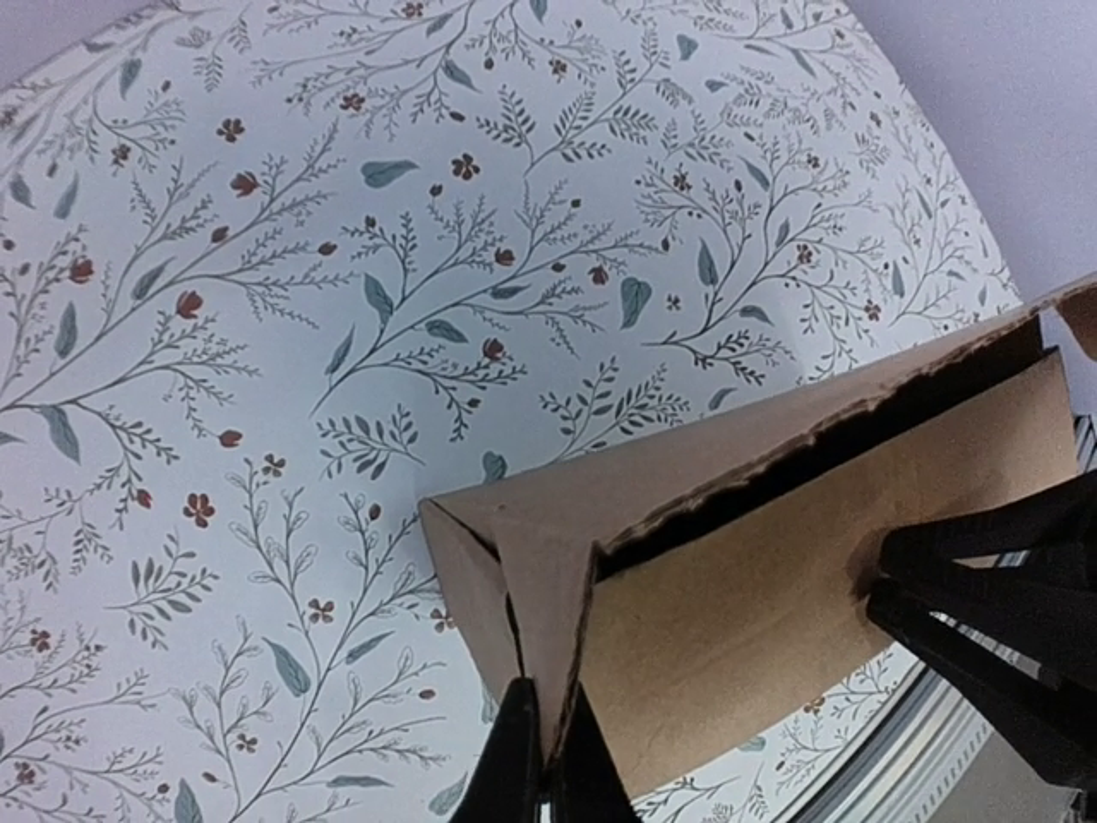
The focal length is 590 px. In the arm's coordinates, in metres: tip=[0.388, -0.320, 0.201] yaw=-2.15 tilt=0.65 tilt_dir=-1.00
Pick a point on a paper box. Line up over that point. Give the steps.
Paper box: at (679, 570)
Spot straight below the gripper: (427, 568)
Offset right in the image ~ 0.033 m
Offset up in the image ~ 0.021 m
Image right, in the arm's axes = (cos(yaw), sin(yaw)) = (cos(-2.15), sin(-2.15)) = (-0.547, -0.837)
Image up, in the arm's axes = (-sin(yaw), cos(yaw)) = (0.837, -0.547)
Move = offset right * image right + offset up * image up = 0.033 * (-0.547, -0.837) + 0.021 * (0.837, -0.547) = (0.000, -0.039) m
New position = tip + move = (0.388, -0.320) + (0.000, -0.039) = (0.388, -0.359) m
Length of the move = sqrt(0.000**2 + (-0.039)**2) = 0.039 m
Already lined up (within 0.02 m)? 0.039 >= 0.02, so no
